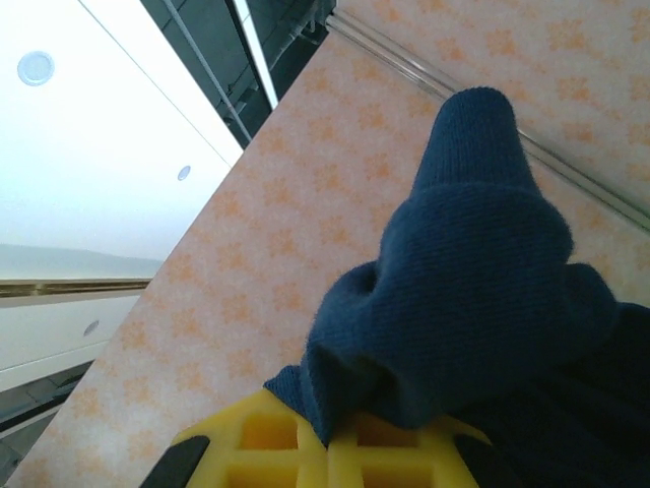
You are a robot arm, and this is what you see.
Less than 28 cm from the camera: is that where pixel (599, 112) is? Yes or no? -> no
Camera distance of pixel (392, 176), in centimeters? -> 70.8 cm
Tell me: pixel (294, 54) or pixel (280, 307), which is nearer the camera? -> pixel (280, 307)
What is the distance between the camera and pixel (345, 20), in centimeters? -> 68.7 cm
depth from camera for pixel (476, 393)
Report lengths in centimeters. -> 6.3 cm
